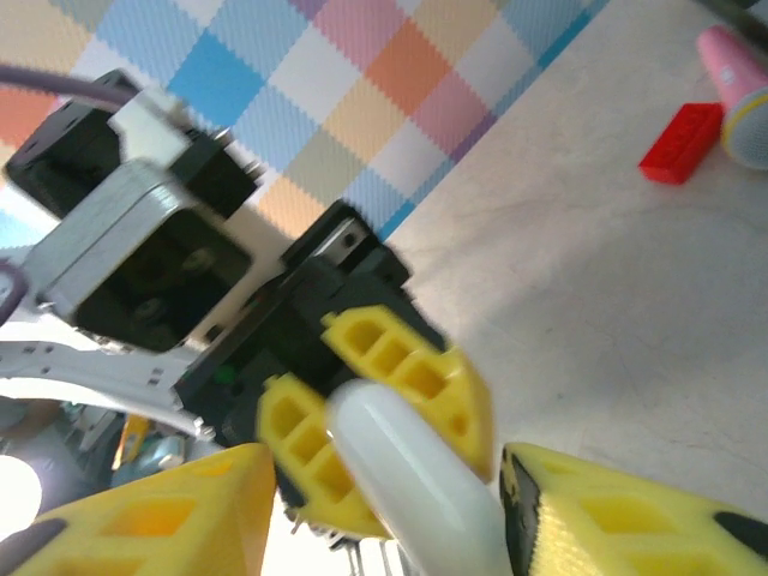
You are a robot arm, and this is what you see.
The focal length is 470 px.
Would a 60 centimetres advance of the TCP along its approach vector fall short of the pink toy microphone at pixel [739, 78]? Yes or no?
No
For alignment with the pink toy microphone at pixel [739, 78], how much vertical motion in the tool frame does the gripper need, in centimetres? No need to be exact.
6 centimetres up
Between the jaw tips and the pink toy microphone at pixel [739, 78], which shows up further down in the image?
The jaw tips
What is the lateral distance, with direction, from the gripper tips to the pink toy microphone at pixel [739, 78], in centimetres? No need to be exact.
26 centimetres to the right
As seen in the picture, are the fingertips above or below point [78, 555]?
Above
